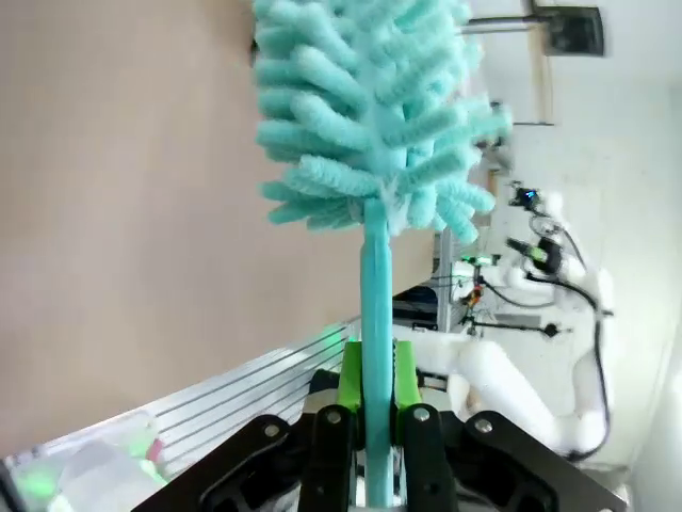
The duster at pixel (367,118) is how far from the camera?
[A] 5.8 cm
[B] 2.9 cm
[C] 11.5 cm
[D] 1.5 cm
[C]
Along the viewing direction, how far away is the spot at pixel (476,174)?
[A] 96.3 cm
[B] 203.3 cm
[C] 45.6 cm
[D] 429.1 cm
[B]
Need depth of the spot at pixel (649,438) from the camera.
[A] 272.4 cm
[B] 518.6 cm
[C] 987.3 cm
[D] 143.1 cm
[A]
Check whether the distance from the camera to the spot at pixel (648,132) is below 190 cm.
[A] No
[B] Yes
[A]
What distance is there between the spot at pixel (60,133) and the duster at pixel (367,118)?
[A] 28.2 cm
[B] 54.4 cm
[A]
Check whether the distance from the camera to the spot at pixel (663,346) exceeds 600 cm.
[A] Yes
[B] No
[B]
